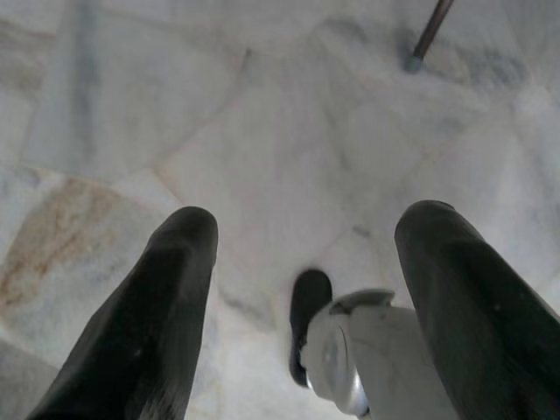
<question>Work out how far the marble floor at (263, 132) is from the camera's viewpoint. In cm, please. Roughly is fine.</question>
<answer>64 cm</answer>
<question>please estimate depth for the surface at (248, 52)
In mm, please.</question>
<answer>643 mm</answer>
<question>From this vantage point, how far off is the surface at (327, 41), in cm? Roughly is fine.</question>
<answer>65 cm</answer>
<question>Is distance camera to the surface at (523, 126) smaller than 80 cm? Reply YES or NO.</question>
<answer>YES</answer>
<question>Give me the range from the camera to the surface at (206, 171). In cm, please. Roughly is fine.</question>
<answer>63 cm</answer>
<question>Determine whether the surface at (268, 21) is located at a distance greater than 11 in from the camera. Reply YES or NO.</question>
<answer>YES</answer>
